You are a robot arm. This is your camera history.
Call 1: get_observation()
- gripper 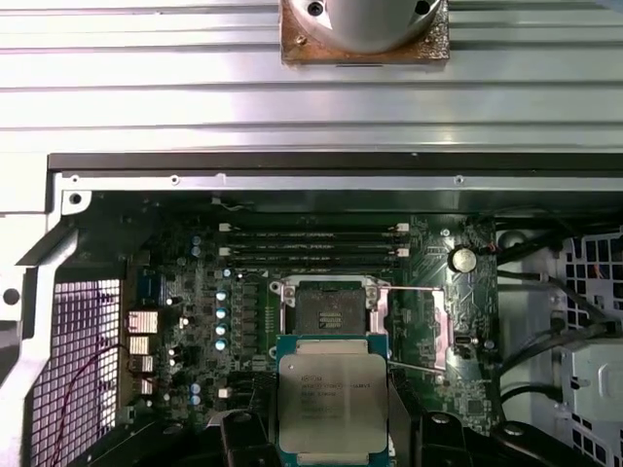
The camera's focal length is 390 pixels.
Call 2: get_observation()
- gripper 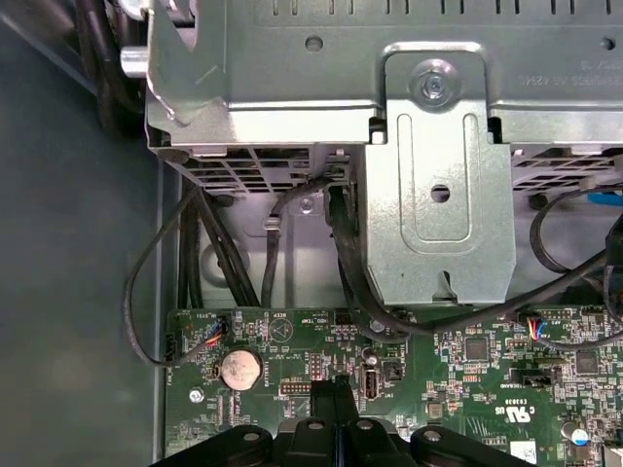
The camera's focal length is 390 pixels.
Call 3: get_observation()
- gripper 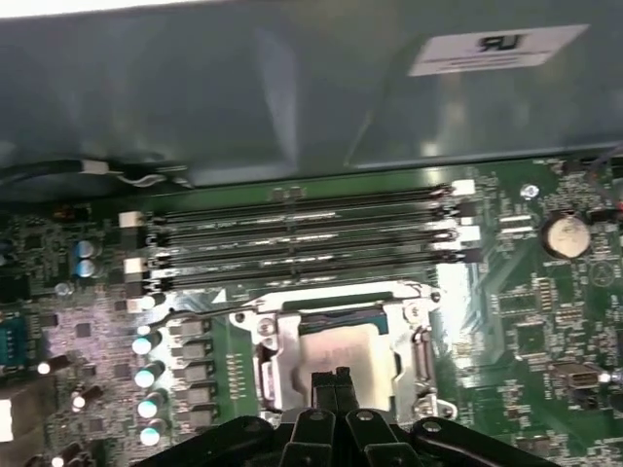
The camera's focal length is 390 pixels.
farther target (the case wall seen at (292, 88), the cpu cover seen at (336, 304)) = cpu cover
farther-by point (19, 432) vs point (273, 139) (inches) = 1.0
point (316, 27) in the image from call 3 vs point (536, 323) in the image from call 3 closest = point (316, 27) in the image from call 3
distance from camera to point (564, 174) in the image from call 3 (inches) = 7.5
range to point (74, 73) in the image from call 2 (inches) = 5.1
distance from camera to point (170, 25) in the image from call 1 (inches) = 14.5
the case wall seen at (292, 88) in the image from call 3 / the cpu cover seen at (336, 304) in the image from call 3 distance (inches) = 4.5
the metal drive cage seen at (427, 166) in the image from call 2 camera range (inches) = 5.0
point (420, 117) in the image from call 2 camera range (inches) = 5.0
